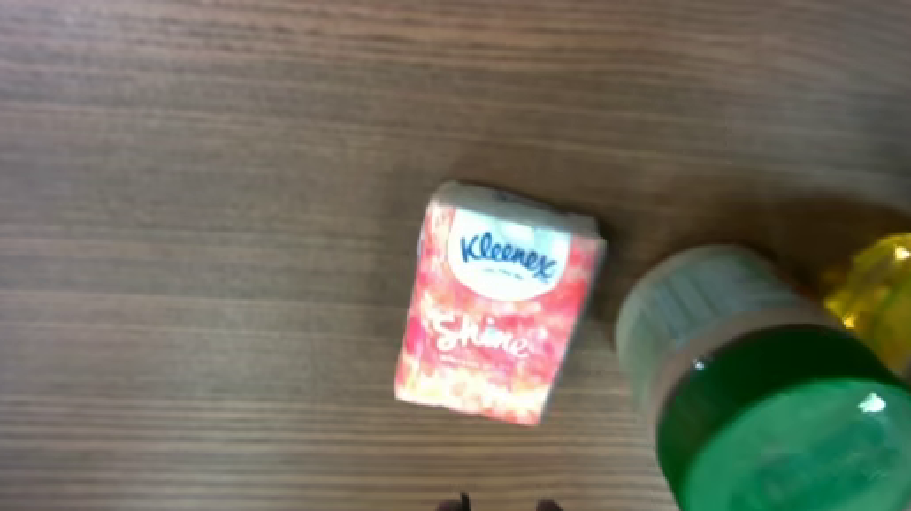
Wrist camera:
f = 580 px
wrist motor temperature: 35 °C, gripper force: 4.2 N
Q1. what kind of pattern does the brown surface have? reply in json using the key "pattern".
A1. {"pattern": "wood grain"}

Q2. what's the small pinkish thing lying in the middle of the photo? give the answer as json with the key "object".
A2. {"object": "pack of tissues"}

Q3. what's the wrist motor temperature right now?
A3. 35 °c

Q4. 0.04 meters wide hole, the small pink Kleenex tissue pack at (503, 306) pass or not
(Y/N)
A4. N.

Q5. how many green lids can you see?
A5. there is one green lid.

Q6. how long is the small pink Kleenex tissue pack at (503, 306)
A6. Approx. 0.075 meters.

